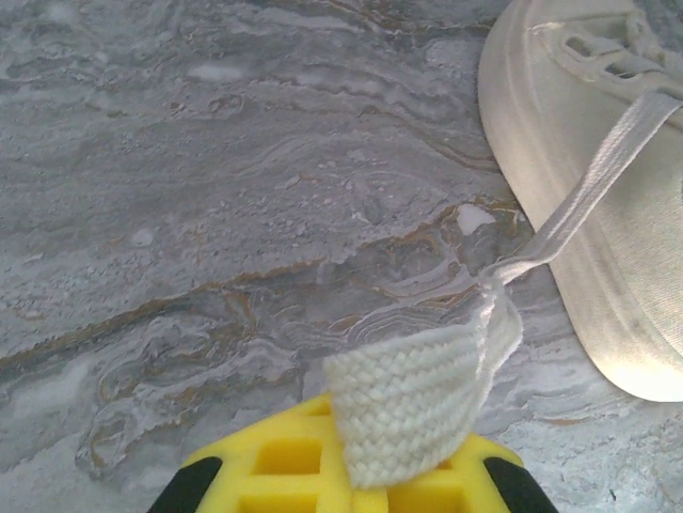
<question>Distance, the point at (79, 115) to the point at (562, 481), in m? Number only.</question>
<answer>0.321</answer>
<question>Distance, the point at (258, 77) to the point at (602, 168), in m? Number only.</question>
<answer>0.199</answer>
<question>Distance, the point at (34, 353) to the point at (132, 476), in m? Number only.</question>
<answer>0.075</answer>
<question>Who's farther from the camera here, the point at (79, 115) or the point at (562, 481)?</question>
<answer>point at (79, 115)</answer>
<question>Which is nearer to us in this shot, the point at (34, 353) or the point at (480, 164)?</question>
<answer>point at (34, 353)</answer>
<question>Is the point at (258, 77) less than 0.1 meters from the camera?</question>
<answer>nope</answer>
